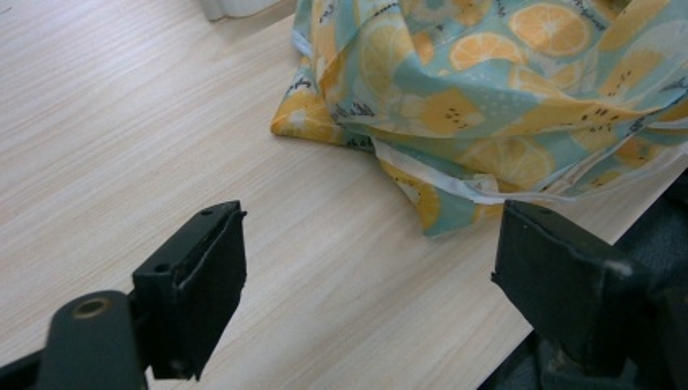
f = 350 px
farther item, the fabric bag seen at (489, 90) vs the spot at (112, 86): spot at (112, 86)
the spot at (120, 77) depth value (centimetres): 22.8
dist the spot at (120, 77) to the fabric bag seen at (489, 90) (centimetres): 23.0
